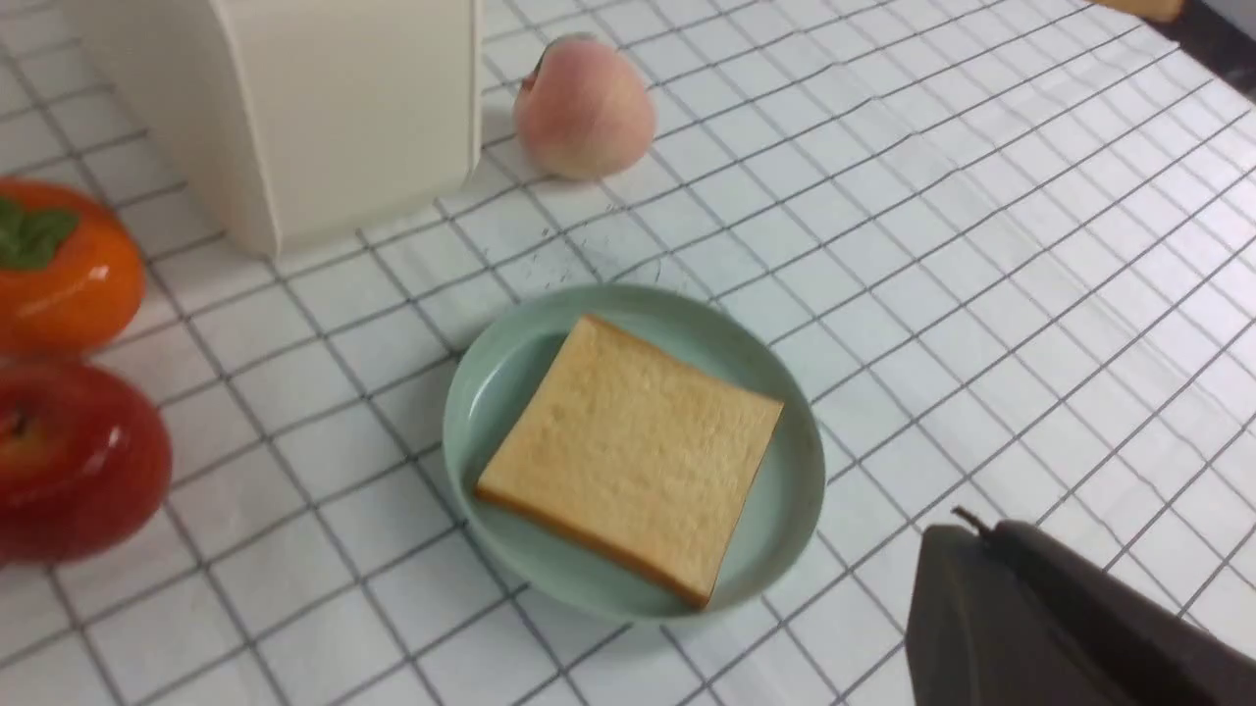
Does the width of the plate exceed 30 cm? Answer in JSON.
=> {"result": false}
Find the distance between the plate and the camera. I need it in cm. Answer in JSON.
=> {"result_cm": 44.7}
